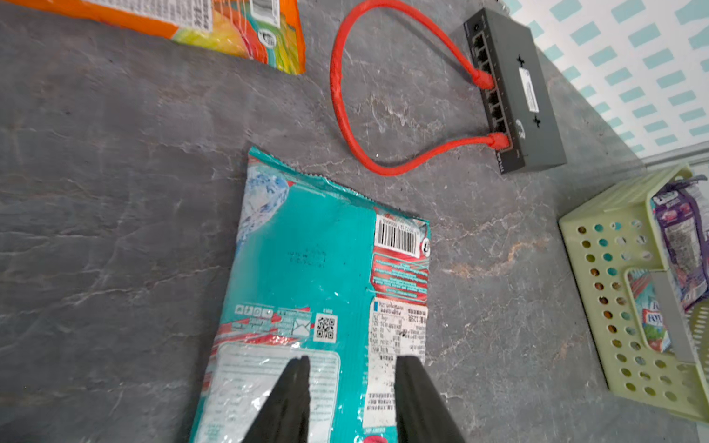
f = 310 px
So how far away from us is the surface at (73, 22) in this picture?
Approximately 133 millimetres.

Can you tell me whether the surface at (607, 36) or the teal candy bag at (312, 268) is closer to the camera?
The teal candy bag at (312, 268).

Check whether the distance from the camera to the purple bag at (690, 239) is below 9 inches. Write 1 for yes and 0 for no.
0

